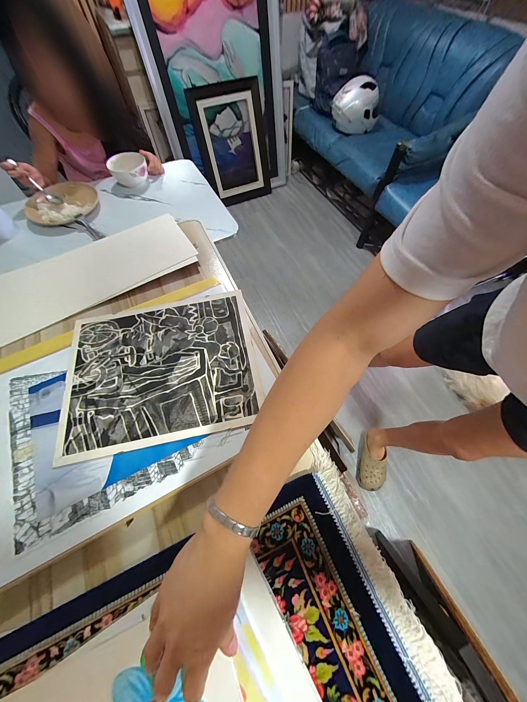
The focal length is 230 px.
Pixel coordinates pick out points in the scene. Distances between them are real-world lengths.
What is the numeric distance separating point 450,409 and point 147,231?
1.437 meters

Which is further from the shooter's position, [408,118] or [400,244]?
[408,118]

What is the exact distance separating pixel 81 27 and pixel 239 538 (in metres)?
2.381

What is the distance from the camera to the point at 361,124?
60.14 inches

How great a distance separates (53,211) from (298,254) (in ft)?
4.298

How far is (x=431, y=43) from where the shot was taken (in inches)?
54.37

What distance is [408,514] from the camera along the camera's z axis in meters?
0.933

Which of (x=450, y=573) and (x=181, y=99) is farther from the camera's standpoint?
(x=181, y=99)

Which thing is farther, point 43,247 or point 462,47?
point 462,47

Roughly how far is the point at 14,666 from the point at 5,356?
442mm

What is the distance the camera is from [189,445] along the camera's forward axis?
13.56 inches

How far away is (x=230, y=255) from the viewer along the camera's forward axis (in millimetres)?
1532

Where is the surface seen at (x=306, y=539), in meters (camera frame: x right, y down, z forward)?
(0.056, 0.244, 0.304)

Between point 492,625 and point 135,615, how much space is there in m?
1.197

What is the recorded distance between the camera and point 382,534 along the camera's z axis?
0.892 metres

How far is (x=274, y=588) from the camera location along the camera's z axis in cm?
28.3

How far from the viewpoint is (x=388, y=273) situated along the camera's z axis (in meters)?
0.198

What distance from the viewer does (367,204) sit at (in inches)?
66.70

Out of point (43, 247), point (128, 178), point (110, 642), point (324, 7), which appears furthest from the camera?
point (324, 7)

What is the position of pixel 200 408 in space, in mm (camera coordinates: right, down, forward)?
(-98, 89, 365)

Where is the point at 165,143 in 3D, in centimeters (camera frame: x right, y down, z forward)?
(-67.2, -142.8, 161.0)

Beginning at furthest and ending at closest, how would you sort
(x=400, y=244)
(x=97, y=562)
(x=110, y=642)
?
(x=97, y=562) > (x=110, y=642) > (x=400, y=244)

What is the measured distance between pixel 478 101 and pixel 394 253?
1934 mm
